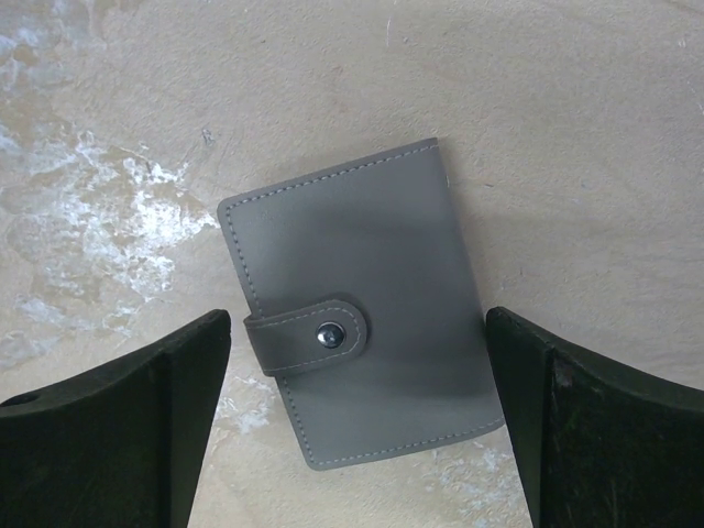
[INFO] width of the grey card holder at (x=365, y=323) in scene (meters): 0.077
